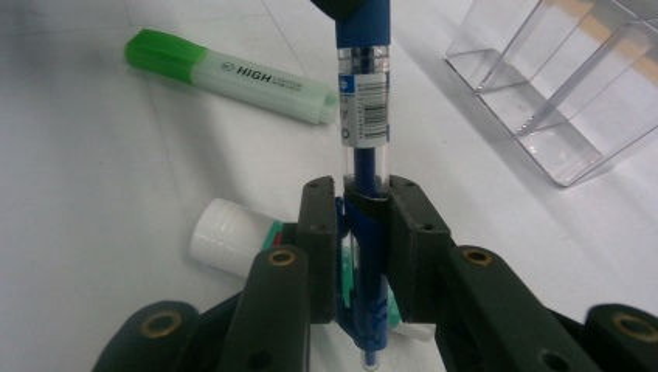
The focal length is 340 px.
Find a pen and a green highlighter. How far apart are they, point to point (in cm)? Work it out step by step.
Pen: pixel (362, 117), depth ≈ 8.4 cm
Green highlighter: pixel (228, 75), depth ≈ 18.2 cm
Gap across the image ≈ 7.6 cm
Depth gap = 18.2 − 8.4 = 9.8 cm
Straight-line distance = √(gap across the image² + depth gap²) = √(7.6² + 9.8²) = 12.4 cm
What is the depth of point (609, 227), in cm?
19.2
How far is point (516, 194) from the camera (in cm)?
19.2
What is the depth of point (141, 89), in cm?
18.1
